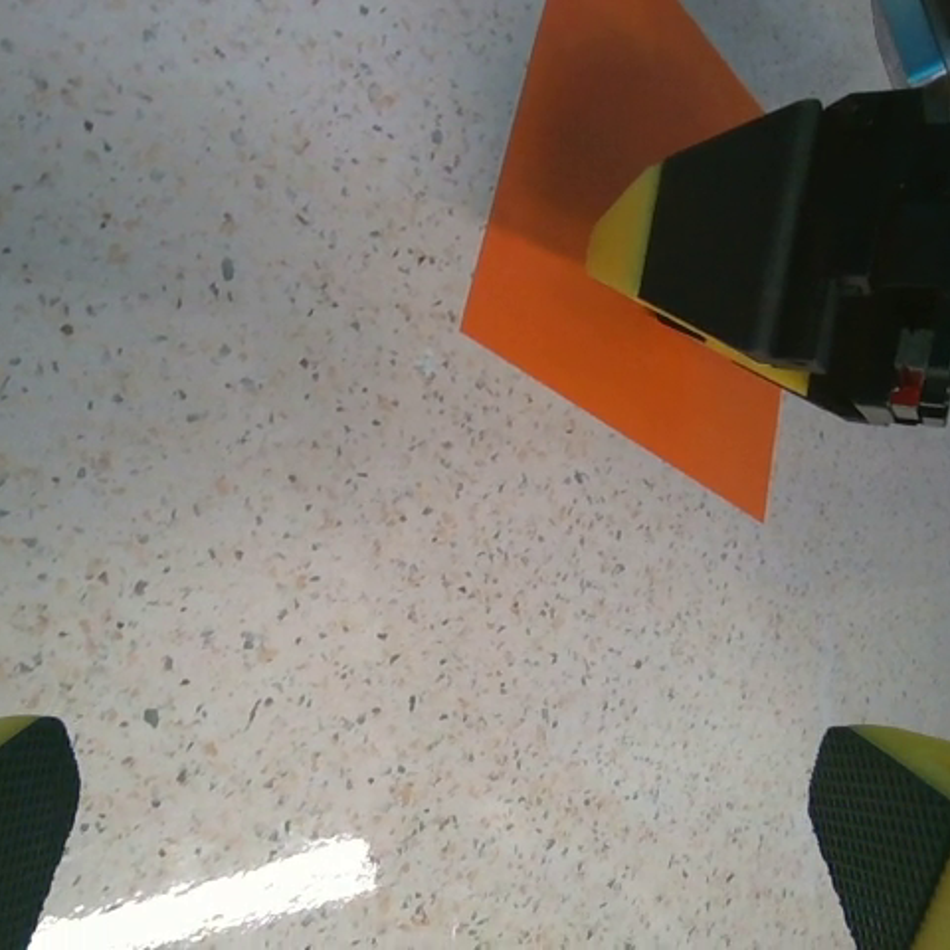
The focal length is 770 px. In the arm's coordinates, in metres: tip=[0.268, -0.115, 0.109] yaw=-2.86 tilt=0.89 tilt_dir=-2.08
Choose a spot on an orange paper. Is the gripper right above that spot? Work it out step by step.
Orange paper: at (626, 88)
Going straight down, the gripper lands at: (144, 663)
Gap right in the image ≈ 0.173 m
Gap up in the image ≈ 0.202 m
Image right, in the arm's axes = (cos(yaw), sin(yaw)) = (cos(-2.86), sin(-2.86)) = (-0.961, -0.278)
Image up, in the arm's axes = (-sin(yaw), cos(yaw)) = (0.278, -0.961)
Move = gap right × image right + gap up × image up = 0.173 × (-0.961, -0.278) + 0.202 × (0.278, -0.961) = (-0.110, -0.242) m
New position = tip + move = (0.268, -0.115) + (-0.110, -0.242) = (0.158, -0.357) m
Length of the move = √((-0.110)² + (-0.242)²) = 0.266 m
Lined up (within 0.02 m)? 0.266 ≥ 0.02, so no
